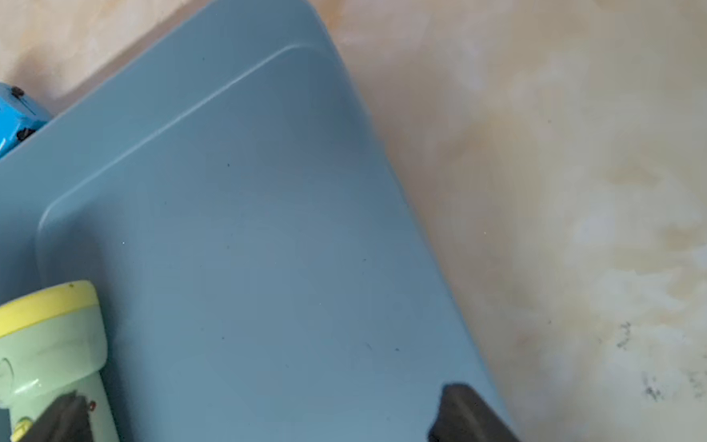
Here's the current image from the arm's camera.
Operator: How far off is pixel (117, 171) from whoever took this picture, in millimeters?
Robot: 236mm
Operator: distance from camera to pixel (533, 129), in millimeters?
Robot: 184mm
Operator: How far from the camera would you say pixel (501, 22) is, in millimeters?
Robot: 187mm
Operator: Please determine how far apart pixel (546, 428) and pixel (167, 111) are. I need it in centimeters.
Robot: 17.2cm
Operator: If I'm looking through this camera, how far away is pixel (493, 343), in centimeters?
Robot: 18.9cm
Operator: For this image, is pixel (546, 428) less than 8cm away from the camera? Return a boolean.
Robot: false
